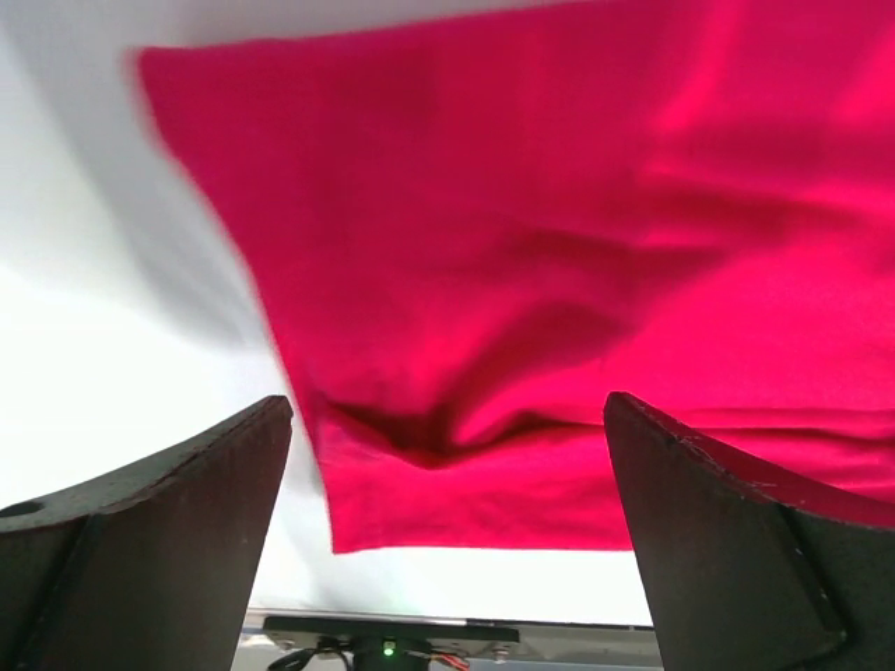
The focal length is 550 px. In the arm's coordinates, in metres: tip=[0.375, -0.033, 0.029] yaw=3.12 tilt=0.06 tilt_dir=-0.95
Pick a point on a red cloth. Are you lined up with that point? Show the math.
Red cloth: pixel (498, 220)
Going straight down, the gripper lands at: (443, 364)
Gap right in the image ~ 0.012 m
Gap up in the image ~ 0.050 m
Image right, in the arm's axes = (cos(yaw), sin(yaw)) = (cos(3.12), sin(3.12)) = (-1.000, 0.022)
Image up, in the arm's axes = (-sin(yaw), cos(yaw)) = (-0.022, -1.000)
Move = gap right * image right + gap up * image up = 0.012 * (-1.000, 0.022) + 0.050 * (-0.022, -1.000) = (-0.013, -0.050) m
Target = tip + move = (0.375, -0.033) + (-0.013, -0.050) = (0.362, -0.083) m
Length of the move = sqrt((-0.013)**2 + (-0.050)**2) = 0.052 m
Lined up (within 0.02 m)? 0.052 >= 0.02, so no
